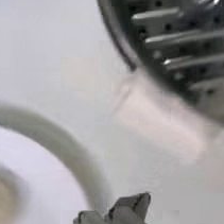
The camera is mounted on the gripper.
| est. distance the point at (21, 112) to the steamer seen at (176, 29) | 24 cm |
| the steamer seen at (176, 29) distance from lens | 33 cm |
| point-to-point distance the point at (11, 96)–the point at (54, 48) | 8 cm |
| farther target (the point at (209, 72), the point at (223, 169)) | the point at (223, 169) |
| the point at (209, 72) / the point at (41, 37) distance | 24 cm |
